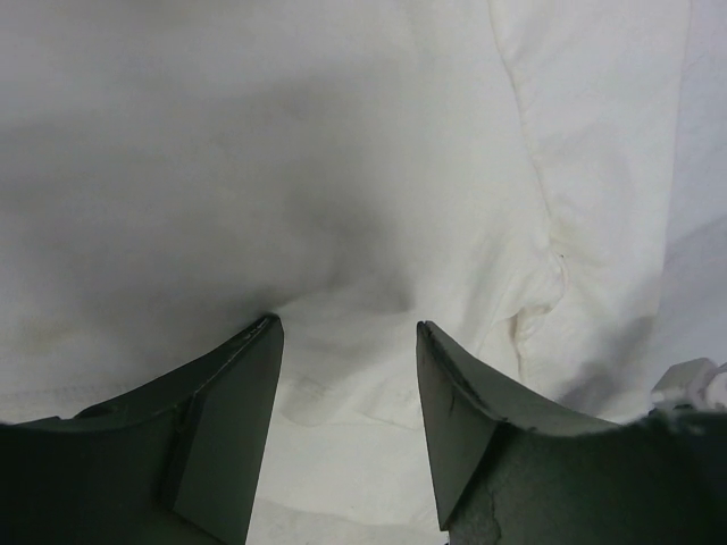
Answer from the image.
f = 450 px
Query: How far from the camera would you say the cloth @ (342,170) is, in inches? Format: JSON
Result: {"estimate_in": 5.1}
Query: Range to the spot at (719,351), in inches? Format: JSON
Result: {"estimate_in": 21.3}
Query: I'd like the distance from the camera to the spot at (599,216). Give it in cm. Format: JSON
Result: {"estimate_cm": 21.0}
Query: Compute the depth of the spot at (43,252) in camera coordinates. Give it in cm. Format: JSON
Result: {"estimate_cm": 10.4}
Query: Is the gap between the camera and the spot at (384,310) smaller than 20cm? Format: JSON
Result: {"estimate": true}
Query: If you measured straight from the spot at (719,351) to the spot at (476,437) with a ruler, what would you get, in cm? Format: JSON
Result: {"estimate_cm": 63.5}
